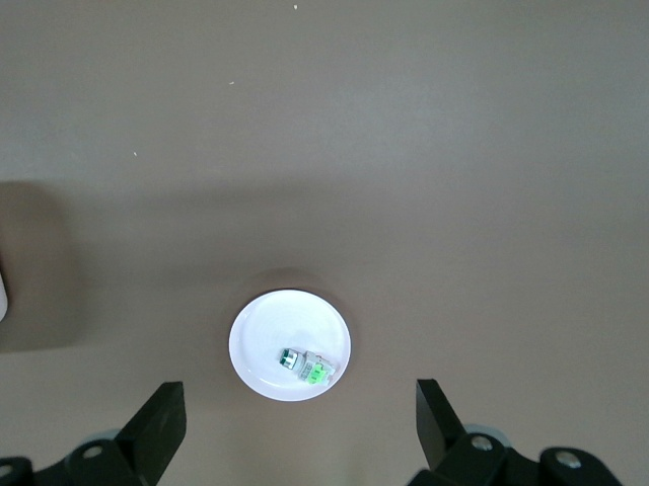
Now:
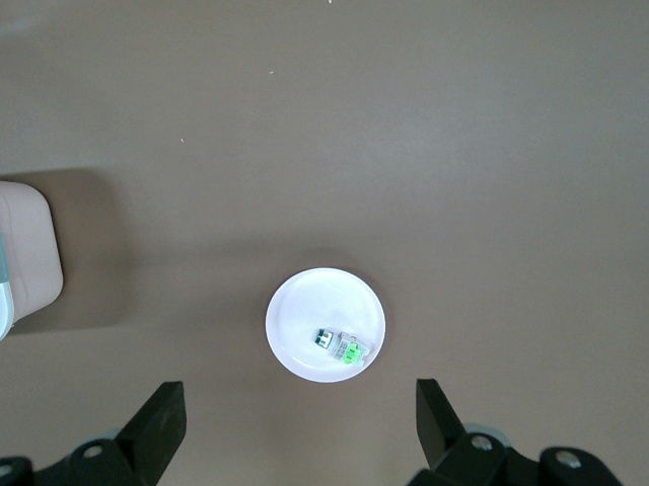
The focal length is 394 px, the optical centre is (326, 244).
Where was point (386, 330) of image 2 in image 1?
[352, 349]
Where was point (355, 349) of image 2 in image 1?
[320, 370]
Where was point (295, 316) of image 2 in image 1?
[259, 336]
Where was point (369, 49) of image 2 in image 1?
[337, 61]
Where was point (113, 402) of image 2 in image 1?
[70, 423]
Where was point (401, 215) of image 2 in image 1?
[368, 235]
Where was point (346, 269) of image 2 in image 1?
[309, 290]
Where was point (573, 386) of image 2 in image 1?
[531, 399]
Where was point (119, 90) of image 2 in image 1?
[62, 97]
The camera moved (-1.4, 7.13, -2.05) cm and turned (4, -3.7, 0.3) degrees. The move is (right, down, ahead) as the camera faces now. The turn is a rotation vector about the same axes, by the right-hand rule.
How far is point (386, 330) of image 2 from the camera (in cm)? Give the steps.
In image 1: (352, 349)
Lens distortion: small
With the camera's turn undone = (352, 349) rotated by (-4, 3.7, -0.3) degrees = (379, 380)
Parallax in y = 380 - 330 = 50 px
Pixels from centre = 380 - 244 = 136 px
Depth = (focal length * move down - pixels from centre * move ahead) / parallax = (394 * 7.13 - 136 * (-2.05)) / 50 = (2809.22 - (-278.8)) / 50 = 3088.02 / 50 = 61.8 cm
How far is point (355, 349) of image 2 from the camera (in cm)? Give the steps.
In image 1: (320, 370)
Lens distortion: small
With the camera's turn undone = (320, 370) rotated by (-4, 3.7, -0.3) degrees = (346, 401)
Parallax in y = 401 - 349 = 52 px
Pixels from centre = 401 - 244 = 157 px
Depth = (focal length * move down - pixels from centre * move ahead) / parallax = (394 * 7.13 - 157 * (-2.05)) / 52 = (2809.22 - (-321.85)) / 52 = 3131.07 / 52 = 60.2 cm
